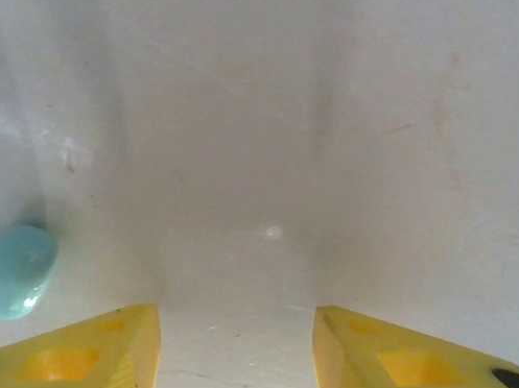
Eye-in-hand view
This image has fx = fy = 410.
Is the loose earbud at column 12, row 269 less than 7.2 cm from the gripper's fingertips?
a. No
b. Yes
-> b. Yes
